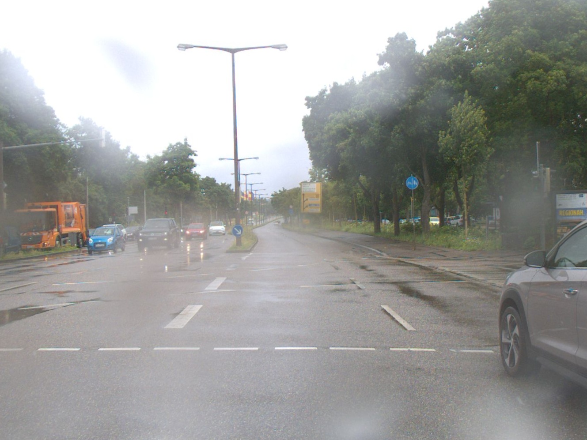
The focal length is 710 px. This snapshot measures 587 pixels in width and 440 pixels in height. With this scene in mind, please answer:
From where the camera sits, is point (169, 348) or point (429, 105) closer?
point (169, 348)

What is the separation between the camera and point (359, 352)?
8206 mm

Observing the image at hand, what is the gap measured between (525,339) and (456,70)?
35870 mm

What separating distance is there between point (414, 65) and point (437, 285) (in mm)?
26962

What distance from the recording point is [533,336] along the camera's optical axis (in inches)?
267

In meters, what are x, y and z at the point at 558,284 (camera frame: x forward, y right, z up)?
(6.24, 2.32, -0.54)

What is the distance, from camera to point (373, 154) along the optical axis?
4405cm

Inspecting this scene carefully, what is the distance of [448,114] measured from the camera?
39.7 m

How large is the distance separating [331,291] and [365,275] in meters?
4.38

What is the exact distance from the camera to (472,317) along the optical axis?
11.1 m

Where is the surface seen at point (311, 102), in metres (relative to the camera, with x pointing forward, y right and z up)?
(62.95, 1.59, 9.93)

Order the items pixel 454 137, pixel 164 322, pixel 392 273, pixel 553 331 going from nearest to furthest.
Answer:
pixel 553 331 < pixel 164 322 < pixel 392 273 < pixel 454 137

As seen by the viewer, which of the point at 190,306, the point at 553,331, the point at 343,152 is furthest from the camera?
the point at 343,152

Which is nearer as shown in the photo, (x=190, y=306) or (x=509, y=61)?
(x=190, y=306)

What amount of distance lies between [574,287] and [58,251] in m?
40.8

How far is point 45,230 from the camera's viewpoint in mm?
46982

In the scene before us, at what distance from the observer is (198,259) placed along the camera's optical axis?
118 feet

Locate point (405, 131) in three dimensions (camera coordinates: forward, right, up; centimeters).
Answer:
(4136, 651, 488)

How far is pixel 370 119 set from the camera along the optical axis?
168ft

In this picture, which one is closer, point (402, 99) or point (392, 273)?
point (392, 273)

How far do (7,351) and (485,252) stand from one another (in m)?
24.7

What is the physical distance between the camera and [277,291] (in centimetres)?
1509

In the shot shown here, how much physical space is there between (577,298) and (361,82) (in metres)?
50.2
